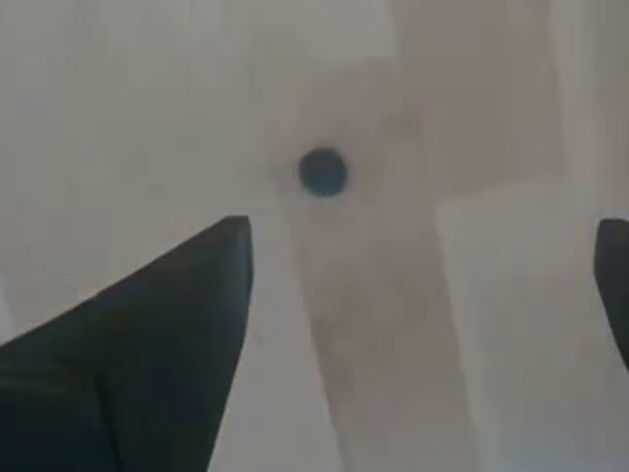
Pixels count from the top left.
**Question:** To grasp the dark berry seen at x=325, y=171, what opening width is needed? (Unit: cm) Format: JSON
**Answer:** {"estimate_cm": 1.5}

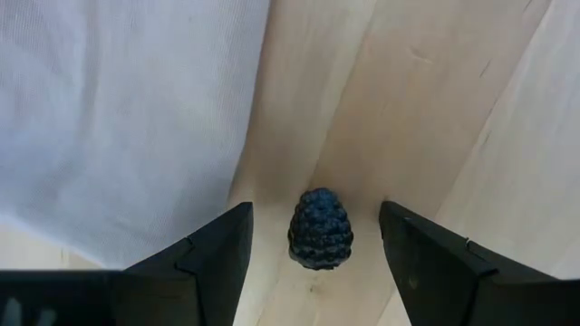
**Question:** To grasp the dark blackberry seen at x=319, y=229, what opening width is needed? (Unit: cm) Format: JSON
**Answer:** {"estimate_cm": 2.1}

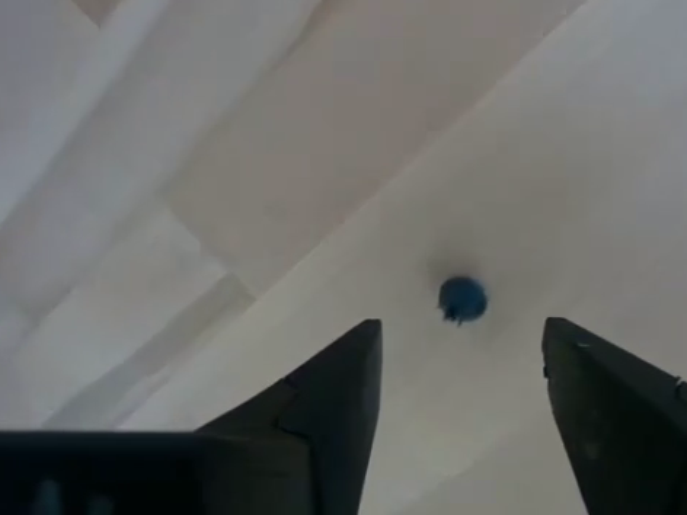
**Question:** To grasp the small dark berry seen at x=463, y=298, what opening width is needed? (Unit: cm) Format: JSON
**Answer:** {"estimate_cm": 1.5}

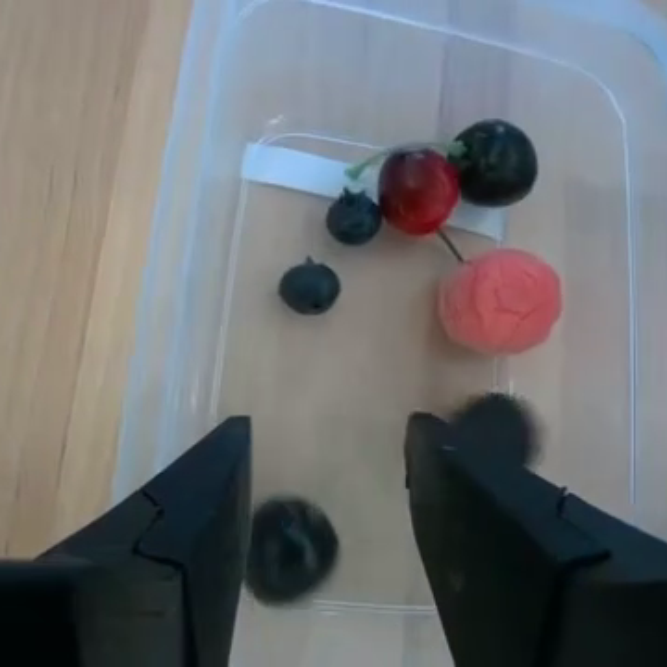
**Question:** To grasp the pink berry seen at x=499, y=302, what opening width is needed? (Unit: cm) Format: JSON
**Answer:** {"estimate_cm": 3.3}

